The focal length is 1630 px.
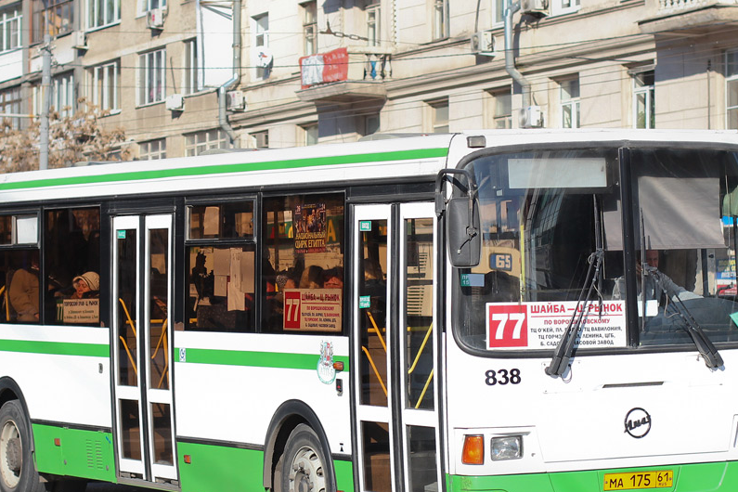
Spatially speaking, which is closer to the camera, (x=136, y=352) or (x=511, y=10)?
(x=136, y=352)

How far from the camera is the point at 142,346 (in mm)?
13481

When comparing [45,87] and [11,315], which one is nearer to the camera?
[11,315]

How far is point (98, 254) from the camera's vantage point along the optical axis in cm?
1411

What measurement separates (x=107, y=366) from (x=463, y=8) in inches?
932

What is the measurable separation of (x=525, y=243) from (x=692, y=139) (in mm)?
1522

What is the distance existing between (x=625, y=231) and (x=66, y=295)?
592 centimetres

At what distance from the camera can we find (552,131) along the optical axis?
416 inches

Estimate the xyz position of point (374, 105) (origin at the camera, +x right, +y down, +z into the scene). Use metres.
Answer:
(0.14, -3.42, 39.61)

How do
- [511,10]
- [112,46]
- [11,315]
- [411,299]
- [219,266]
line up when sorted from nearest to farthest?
[411,299], [219,266], [11,315], [511,10], [112,46]

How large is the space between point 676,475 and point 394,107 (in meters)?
28.6

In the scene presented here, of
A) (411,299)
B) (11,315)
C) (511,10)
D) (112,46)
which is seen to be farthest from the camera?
(112,46)

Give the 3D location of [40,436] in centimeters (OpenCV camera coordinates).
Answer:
(-302, 175, 1498)

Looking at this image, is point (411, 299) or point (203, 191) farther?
point (203, 191)

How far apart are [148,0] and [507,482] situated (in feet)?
132

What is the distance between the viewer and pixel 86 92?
5226cm

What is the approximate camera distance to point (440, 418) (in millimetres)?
10366

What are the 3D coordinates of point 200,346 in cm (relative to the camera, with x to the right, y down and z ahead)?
(-132, 79, 1281)

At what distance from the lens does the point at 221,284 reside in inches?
497

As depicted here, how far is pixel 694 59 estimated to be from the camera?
30.3 meters

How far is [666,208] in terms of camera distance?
1076cm

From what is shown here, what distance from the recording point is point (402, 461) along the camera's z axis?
424 inches

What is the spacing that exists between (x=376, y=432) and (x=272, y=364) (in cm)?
133
